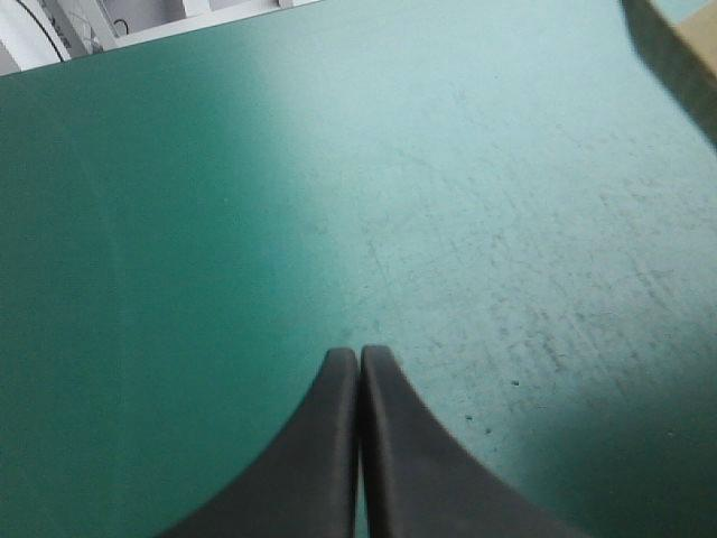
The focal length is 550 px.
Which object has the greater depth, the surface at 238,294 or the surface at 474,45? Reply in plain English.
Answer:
Given the surface at 238,294 and the surface at 474,45, the farther one from the lens is the surface at 474,45.
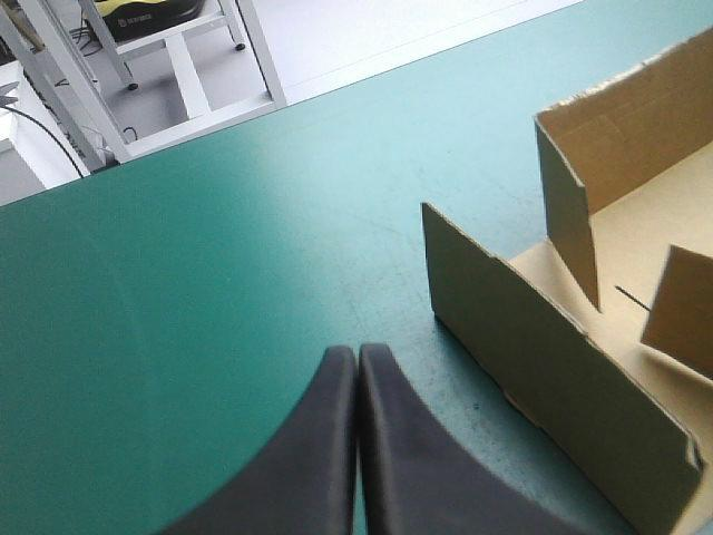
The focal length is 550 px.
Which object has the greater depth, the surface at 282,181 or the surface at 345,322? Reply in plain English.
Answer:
Given the surface at 282,181 and the surface at 345,322, the farther one from the lens is the surface at 282,181.
